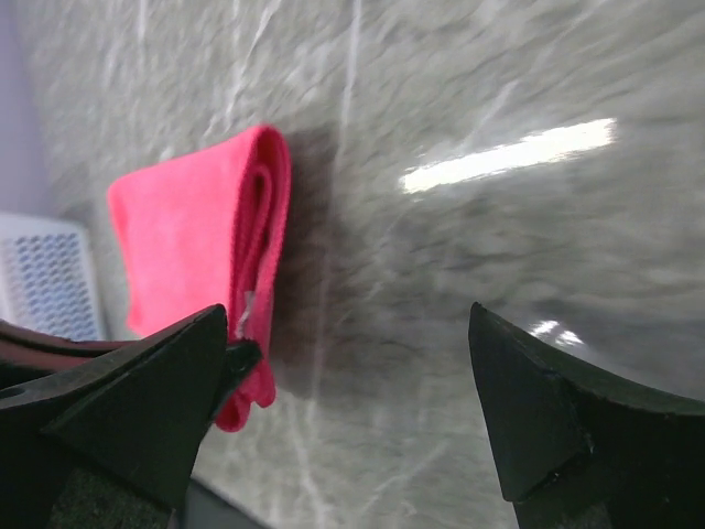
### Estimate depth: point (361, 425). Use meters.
0.241 meters

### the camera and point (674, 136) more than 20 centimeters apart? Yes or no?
No

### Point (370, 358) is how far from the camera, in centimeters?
22.7 centimeters

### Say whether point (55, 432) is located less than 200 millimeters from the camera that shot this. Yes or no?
Yes

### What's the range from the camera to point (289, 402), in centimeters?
29.0 centimeters

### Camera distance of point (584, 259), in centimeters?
14.6 centimeters

